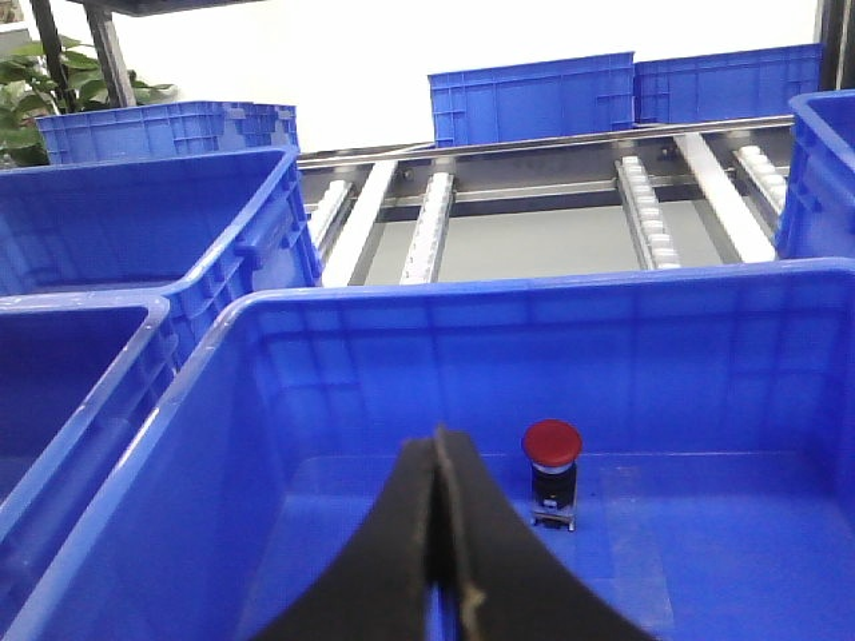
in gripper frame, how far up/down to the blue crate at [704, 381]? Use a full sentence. The up/down offset of the blue crate at [704, 381] from the tool axis, in the tool frame, is 14.3 centimeters down.
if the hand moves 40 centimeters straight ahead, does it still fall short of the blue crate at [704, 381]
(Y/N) N.
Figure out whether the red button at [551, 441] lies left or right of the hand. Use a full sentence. With the gripper as reference, the red button at [551, 441] sits to the right.
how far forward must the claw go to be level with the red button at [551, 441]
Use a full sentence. The axial distance from the jaws to the red button at [551, 441] is 28.0 centimeters.
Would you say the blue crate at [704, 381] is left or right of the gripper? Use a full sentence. With respect to the fingers, the blue crate at [704, 381] is located on the right.
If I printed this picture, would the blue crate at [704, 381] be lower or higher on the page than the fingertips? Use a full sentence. The blue crate at [704, 381] is higher in the picture.
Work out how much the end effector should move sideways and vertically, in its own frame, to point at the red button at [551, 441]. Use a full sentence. The sideways and vertical offset from the gripper's axis to the red button at [551, 441] is 8.0 centimeters right and 16.7 centimeters down.
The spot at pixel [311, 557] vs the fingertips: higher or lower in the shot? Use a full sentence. In the shot, the spot at pixel [311, 557] appears lower than the fingertips.
